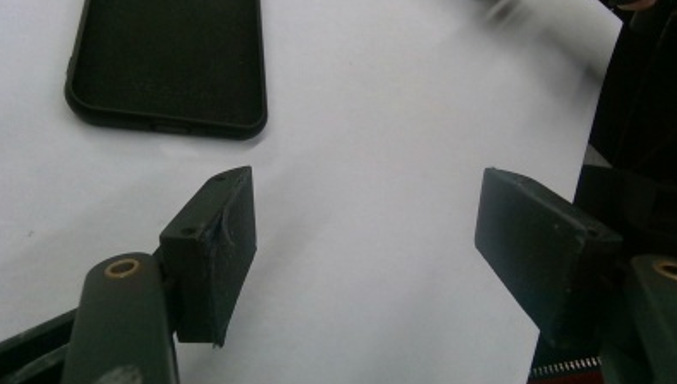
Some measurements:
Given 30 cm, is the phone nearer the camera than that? Yes
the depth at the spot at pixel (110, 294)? ~6.2 cm
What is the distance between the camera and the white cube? No white cube in this image
